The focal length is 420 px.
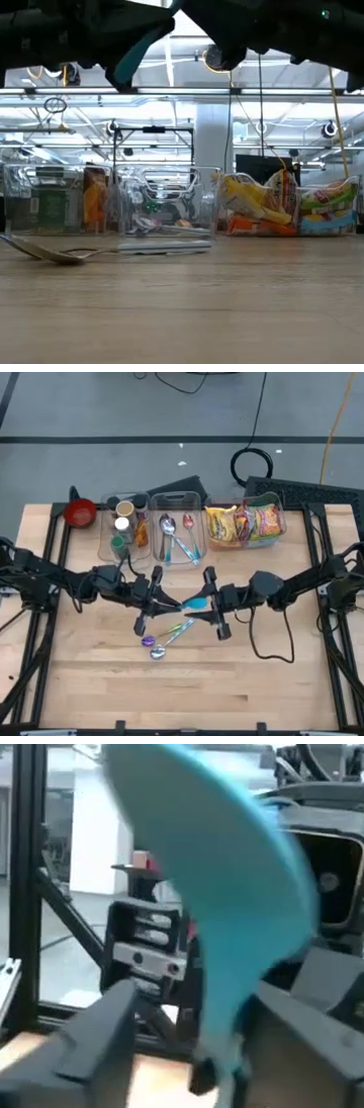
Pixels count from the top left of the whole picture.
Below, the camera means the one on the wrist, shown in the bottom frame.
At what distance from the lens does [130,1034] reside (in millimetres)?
89

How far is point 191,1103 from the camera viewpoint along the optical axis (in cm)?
47.1

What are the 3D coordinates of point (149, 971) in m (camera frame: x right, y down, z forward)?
(-0.017, 0.023, 0.215)

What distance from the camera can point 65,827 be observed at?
4878 mm

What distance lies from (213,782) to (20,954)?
1.802ft

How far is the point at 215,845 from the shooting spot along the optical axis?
0.078m

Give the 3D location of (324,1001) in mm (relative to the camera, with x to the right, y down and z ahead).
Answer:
(52, 28, 158)

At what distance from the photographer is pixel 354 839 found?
0.182 m

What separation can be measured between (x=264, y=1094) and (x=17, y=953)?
53.4 cm

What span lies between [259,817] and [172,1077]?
49.3 cm

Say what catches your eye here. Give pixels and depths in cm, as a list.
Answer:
- teal spatula (216, 857): 7.9 cm

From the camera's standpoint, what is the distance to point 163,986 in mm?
219

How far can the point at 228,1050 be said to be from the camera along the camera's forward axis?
0.110 meters

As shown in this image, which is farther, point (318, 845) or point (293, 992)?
point (318, 845)

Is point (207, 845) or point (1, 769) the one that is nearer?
point (207, 845)

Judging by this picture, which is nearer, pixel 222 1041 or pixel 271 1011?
pixel 271 1011

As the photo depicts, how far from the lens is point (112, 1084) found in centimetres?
7.3
